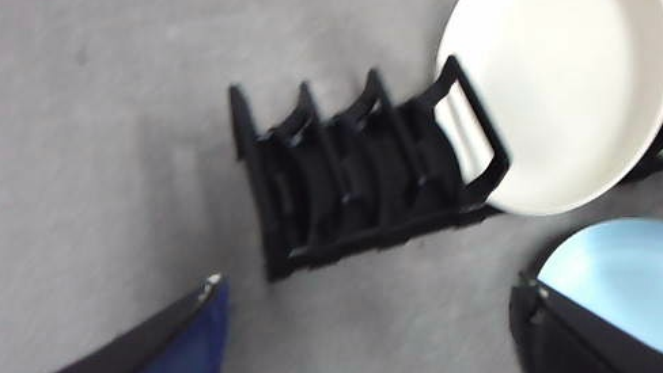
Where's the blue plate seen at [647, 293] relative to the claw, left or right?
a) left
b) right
b)
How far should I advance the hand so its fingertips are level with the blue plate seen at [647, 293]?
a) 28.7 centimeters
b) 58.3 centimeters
a)
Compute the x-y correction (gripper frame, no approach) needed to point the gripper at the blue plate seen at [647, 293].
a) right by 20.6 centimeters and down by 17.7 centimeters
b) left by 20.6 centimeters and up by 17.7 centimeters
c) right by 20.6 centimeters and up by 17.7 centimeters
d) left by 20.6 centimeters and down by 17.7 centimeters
a)
